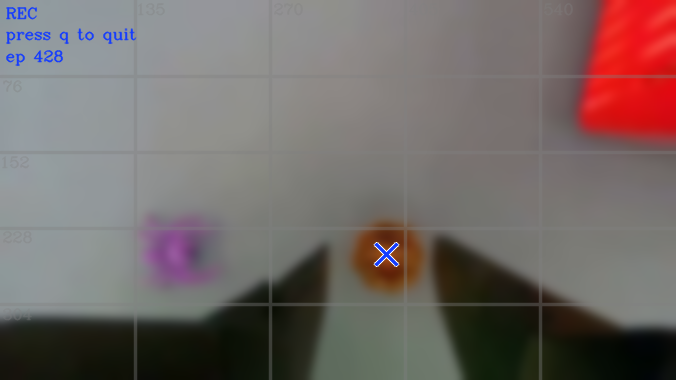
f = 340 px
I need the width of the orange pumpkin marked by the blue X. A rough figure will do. Maybe 23 millimetres.
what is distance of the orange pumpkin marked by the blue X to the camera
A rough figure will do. I'd estimate 114 millimetres.
